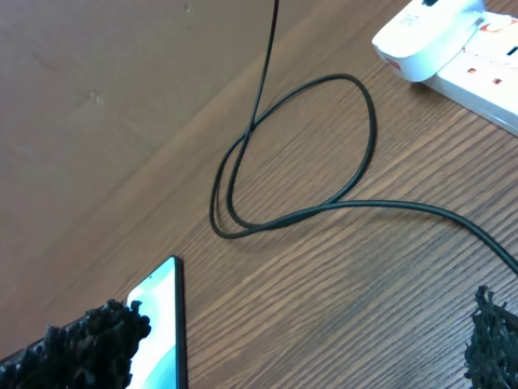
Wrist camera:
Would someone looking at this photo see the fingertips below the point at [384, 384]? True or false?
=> False.
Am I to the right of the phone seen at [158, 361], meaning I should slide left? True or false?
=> true
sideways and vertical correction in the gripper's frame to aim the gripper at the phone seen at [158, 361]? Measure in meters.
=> 0.120 meters to the left; 0.167 meters down.
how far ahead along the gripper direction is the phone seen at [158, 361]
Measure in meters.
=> Roughly 0.124 meters.
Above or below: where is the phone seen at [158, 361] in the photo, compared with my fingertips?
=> Below.
